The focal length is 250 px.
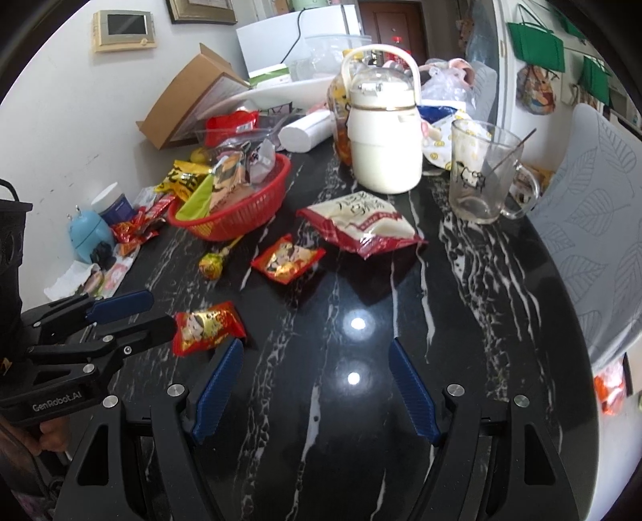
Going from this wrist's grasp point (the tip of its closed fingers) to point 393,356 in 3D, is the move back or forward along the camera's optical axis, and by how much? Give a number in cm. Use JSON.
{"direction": "back", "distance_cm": 2.0}

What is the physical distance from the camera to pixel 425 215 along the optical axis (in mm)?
272

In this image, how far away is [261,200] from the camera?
0.262 meters

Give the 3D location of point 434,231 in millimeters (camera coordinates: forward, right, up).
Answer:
(252, 133, 47)

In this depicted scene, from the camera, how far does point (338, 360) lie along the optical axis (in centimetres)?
18.2

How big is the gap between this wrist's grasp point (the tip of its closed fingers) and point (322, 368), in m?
0.061

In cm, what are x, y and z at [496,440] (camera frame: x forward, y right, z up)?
(5.4, 6.4, -5.9)

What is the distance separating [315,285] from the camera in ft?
0.768

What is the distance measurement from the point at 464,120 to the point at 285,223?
0.261 metres

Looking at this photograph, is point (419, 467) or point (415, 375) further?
point (419, 467)

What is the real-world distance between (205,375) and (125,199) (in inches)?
20.26

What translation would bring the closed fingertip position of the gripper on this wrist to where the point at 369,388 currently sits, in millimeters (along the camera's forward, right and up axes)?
(33, 38, -47)

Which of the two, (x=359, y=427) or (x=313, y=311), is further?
(x=313, y=311)

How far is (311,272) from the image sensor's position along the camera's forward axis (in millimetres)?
245

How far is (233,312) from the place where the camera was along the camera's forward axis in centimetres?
20.4

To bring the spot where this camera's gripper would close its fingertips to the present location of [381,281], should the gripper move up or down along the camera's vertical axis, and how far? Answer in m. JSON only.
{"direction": "up", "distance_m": 0.029}

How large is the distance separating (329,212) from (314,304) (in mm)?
86

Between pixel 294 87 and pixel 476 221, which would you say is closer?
pixel 476 221

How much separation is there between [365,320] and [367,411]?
0.076 metres

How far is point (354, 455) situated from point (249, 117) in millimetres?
631

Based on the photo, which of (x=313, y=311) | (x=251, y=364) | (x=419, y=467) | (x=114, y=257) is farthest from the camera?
(x=114, y=257)

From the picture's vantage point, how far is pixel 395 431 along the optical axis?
0.137 meters

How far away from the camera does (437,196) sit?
294 mm

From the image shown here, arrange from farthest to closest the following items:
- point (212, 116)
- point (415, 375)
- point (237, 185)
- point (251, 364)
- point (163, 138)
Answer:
point (212, 116) > point (163, 138) > point (237, 185) > point (251, 364) > point (415, 375)

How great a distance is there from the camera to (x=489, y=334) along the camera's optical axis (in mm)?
165

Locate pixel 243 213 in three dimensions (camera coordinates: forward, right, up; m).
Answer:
(0.257, -0.079, 0.066)

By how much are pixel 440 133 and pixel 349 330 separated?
0.883ft
